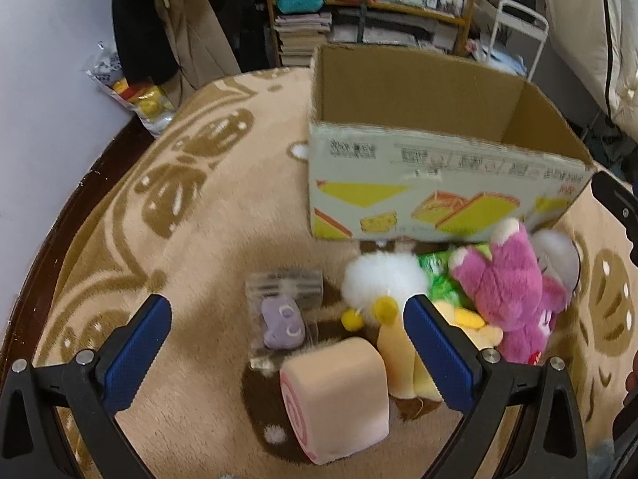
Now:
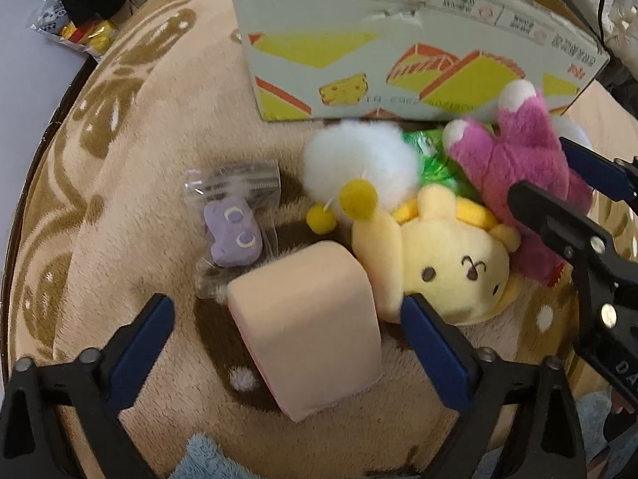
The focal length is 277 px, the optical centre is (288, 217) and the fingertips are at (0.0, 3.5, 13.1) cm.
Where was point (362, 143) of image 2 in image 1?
[389, 269]
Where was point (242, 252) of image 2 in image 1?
[290, 339]
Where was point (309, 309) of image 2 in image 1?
[343, 384]
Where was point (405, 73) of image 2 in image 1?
[425, 211]
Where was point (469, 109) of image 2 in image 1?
[474, 232]
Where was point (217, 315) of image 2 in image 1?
[262, 385]
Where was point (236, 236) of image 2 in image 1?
[286, 327]
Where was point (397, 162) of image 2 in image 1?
[413, 284]
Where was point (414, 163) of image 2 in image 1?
[425, 283]
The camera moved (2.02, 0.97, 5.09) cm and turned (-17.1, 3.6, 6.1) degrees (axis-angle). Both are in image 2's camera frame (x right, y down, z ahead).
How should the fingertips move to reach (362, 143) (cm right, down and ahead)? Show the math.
Match in image 1: (389, 269)
Lens distortion: too large to triangulate
Depth ≈ 11.8 cm
Right of the camera ≈ 3.3 cm
Down from the camera ≈ -3.3 cm
Offset = (right, down, depth) − fingertips = (3.3, -3.3, 11.8) − (0.0, 3.5, 13.1) = (3.3, -6.8, -1.3) cm
Would closing now pinch that exact spot? no
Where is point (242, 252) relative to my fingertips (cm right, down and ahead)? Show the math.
Match in image 1: (290, 339)
Lens distortion: small
Corrected for the turn = (290, 339) rotated by (17.1, -3.6, -6.1) degrees = (281, 250)
Shift in x = 281 − 242 = 39 px
Pixels from centre = 281 − 288 = -7 px
Depth = (focal length × move right − pixels from centre × move ahead) / shift = (277 × 2.02 − (-7) × 5.09) / 39 = (559.54 − (-35.63)) / 39 = 595.17 / 39 = 15.3 cm
Right of the camera = (x − centre x) × depth / focal length = (242 − 288) × 15.3 / 277 = -2.5 cm
Down from the camera = (y − centre y) × depth / focal length = (252 − 217) × 15.3 / 277 = 1.9 cm
Offset = (right, down, depth) − fingertips = (-2.5, 1.9, 15.3) − (0.0, 3.5, 13.1) = (-2.5, -1.6, 2.2) cm
Would closing now pinch that exact spot? no
